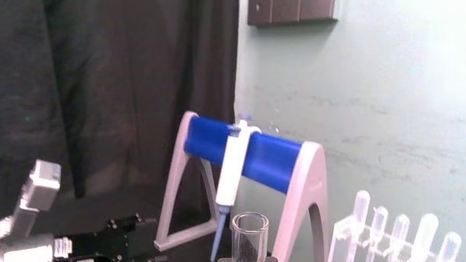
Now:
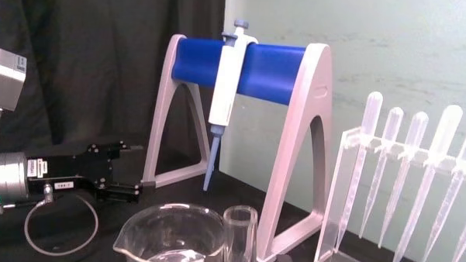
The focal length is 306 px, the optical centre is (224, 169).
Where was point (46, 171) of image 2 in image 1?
[70, 250]
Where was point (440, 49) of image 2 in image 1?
[437, 120]
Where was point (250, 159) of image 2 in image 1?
[261, 207]
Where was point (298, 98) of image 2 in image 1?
[295, 191]
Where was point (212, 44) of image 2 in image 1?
[220, 127]
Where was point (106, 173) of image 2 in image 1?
[123, 249]
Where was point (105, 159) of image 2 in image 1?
[122, 235]
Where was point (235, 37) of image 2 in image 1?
[239, 130]
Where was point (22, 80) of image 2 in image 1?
[55, 187]
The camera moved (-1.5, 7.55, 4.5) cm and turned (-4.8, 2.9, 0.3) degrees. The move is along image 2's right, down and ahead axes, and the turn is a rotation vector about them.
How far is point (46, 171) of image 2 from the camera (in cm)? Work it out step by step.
In image 1: (70, 250)
Lens distortion: small
Without the rotation = (70, 250) rotated by (4.8, -2.9, -0.3) degrees = (54, 226)
Disparity in y = 226 - 171 = 55 px
Pixels from centre = 226 - 169 = 57 px
Depth = (focal length * move down - pixels from centre * move ahead) / disparity = (306 * 7.55 - 57 * 4.5) / 55 = (2310.3 - 256.5) / 55 = 2053.8 / 55 = 37.3 cm
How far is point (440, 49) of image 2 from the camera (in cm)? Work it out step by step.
In image 1: (437, 120)
Lens distortion: small
Without the rotation = (437, 120) rotated by (4.8, -2.9, -0.3) degrees = (418, 94)
Disparity in y = 94 - 49 = 45 px
Pixels from centre = 94 - 169 = -75 px
Depth = (focal length * move down - pixels from centre * move ahead) / disparity = (306 * 7.55 - (-75) * 4.5) / 45 = (2310.3 - (-337.5)) / 45 = 2647.8 / 45 = 58.8 cm
